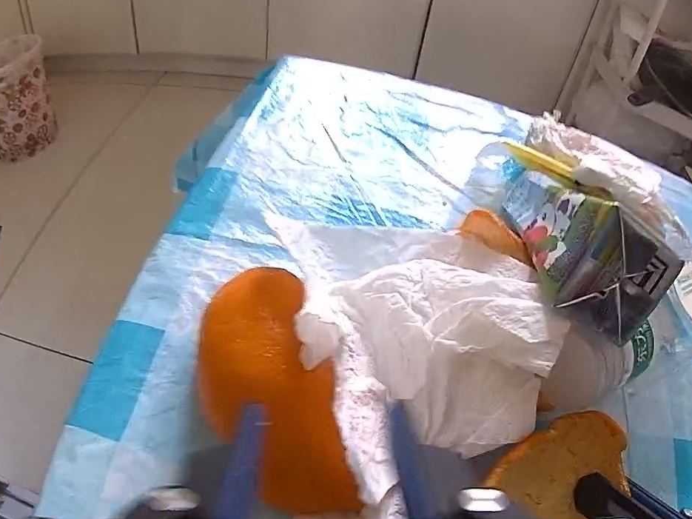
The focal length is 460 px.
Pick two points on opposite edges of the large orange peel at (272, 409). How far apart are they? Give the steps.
Real size ≈ 9.4 cm
Opposite edges: (244, 270), (293, 514)
Apparent size = √((293 - 244)² + (514 - 270)²) = 249 px
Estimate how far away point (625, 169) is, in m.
0.22
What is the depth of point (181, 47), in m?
1.03
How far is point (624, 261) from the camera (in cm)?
13.6
